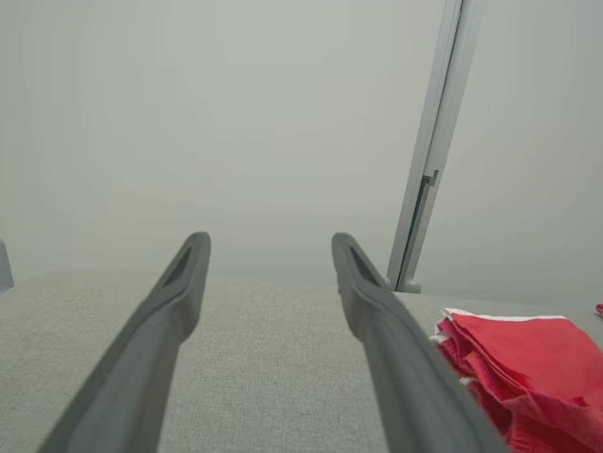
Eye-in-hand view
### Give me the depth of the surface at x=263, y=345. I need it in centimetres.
Around 32.8 centimetres.

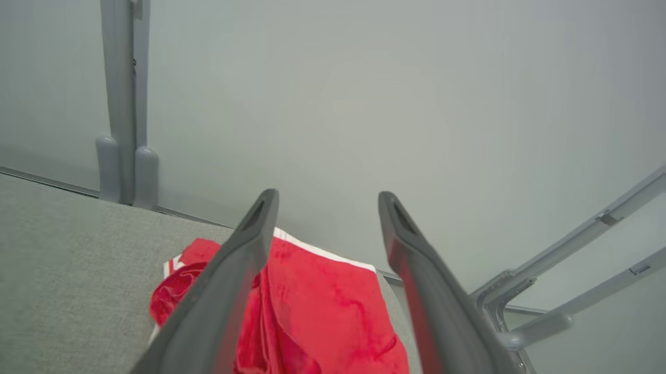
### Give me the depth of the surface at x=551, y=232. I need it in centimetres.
Around 70.8 centimetres.

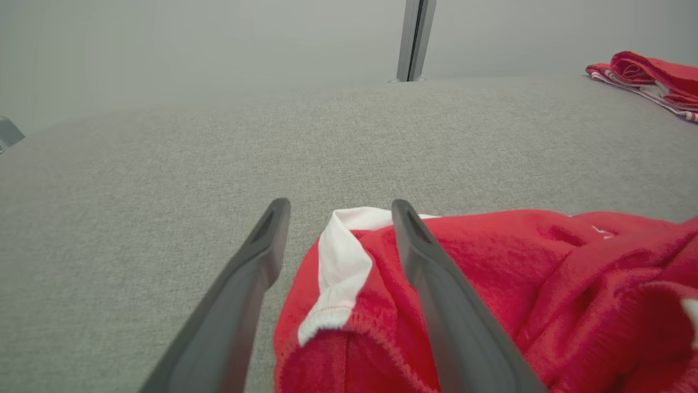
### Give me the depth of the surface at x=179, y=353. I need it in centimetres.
Around 5.2 centimetres.

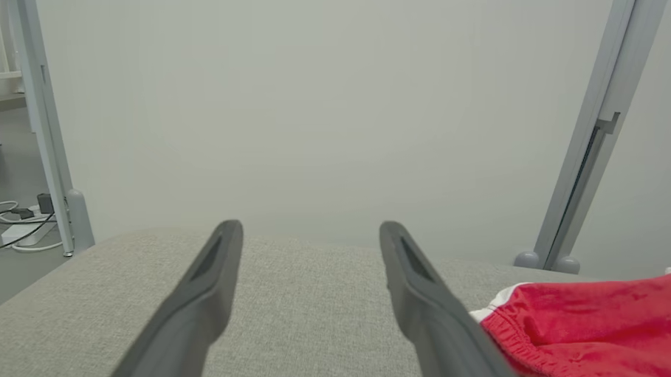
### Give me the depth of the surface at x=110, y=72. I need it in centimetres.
Around 69.7 centimetres.

